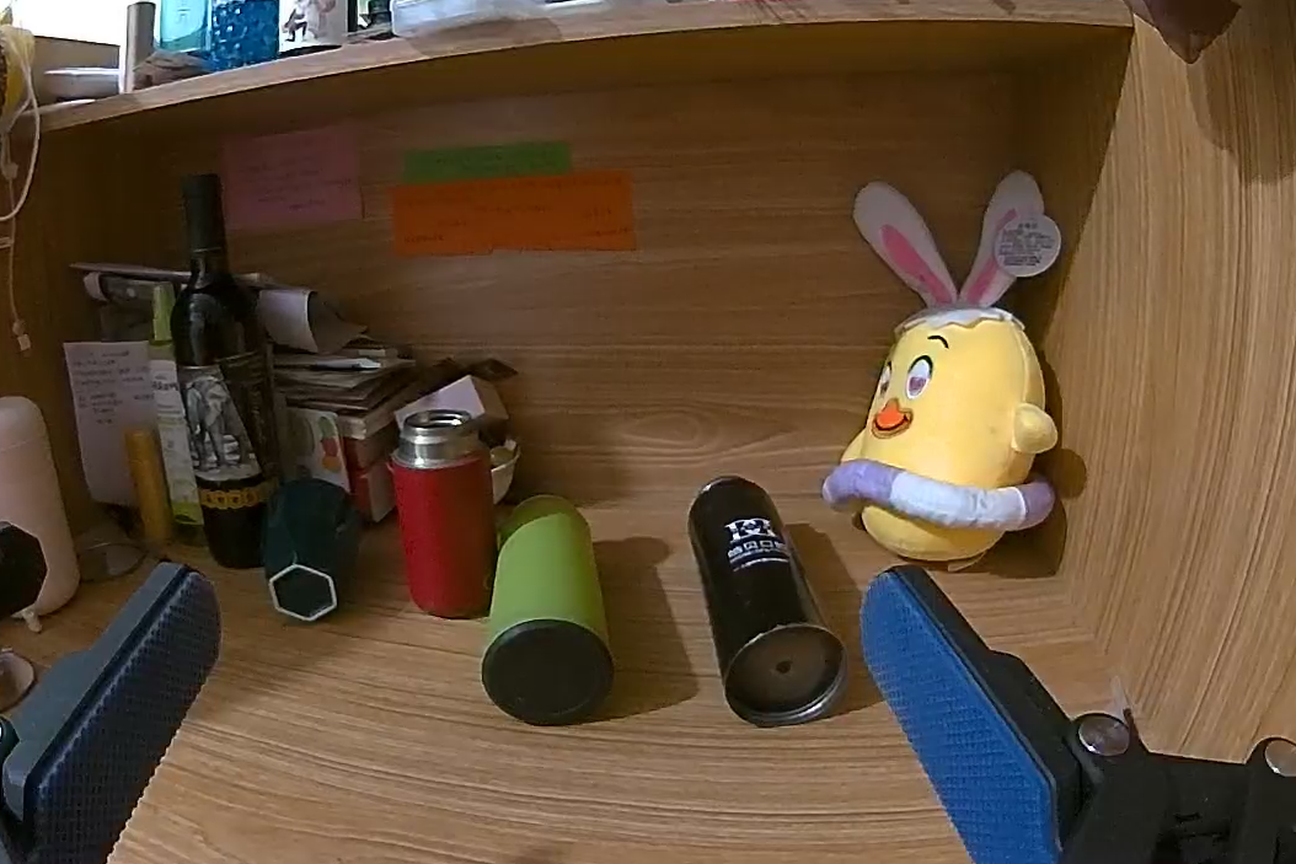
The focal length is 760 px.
Q1. When the chick toy is pulled away from the green cup at x=550, y=667, which side of the chick toy goes last, left or right?
A1. Left.

Q2. Where should a highlight box go to cover the chick toy, left or right?
A2. Right.

Q3. If the wine bottle at x=215, y=328 were shoved to the right across the picture, would it head toward the edge or the middle?
A3. The middle.

Q4. From the camera's view, which way should the wine bottle at x=215, y=328 be slid if it is meant to get closer to the red cup at x=440, y=467 sideways: right or left?
A4. Right.

